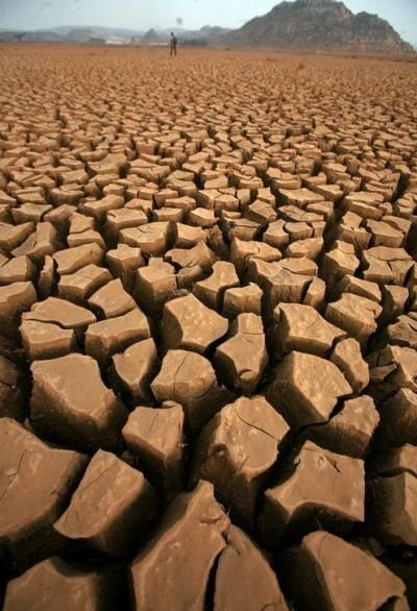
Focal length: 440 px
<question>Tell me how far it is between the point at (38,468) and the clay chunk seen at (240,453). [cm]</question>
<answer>39.2 centimetres</answer>
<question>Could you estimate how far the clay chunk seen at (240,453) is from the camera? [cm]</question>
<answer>86.7 centimetres</answer>
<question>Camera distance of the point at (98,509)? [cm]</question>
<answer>77.1 centimetres</answer>
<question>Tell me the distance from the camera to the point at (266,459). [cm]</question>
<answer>86.3 centimetres</answer>
